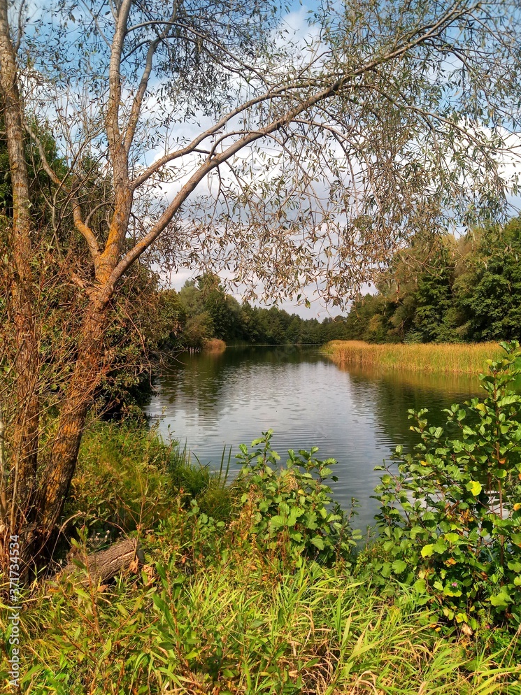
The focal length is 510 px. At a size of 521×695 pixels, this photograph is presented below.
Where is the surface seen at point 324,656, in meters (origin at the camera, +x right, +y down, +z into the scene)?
(0.36, 1.72, 2.82)

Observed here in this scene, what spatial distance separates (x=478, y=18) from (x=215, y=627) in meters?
5.38

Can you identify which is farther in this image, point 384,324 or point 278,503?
point 384,324

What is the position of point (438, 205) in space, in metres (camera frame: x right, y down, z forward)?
(1.67, -1.33, 4.76)

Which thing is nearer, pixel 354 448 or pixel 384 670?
pixel 384 670

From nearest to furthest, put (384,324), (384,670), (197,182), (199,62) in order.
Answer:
(384,670), (197,182), (199,62), (384,324)

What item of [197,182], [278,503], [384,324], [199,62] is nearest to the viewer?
[278,503]

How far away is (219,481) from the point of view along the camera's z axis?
768 centimetres

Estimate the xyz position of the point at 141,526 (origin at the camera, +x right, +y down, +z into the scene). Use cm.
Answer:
(-93, 140, 399)

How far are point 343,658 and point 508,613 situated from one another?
4.11 ft

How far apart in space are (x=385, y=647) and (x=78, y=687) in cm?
166

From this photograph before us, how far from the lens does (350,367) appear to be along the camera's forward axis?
40651mm

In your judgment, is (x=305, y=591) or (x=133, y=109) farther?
(x=133, y=109)

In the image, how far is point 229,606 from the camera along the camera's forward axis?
310cm

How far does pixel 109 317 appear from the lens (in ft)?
15.7

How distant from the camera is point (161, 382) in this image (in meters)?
26.0

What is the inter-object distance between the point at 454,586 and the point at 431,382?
23203 millimetres

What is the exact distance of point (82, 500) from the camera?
16.8 feet

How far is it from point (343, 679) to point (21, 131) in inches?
204

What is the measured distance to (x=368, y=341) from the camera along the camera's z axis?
67.7 m

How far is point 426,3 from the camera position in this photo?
15.6 ft

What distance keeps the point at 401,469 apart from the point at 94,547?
8.02 feet

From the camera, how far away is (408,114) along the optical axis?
4819mm
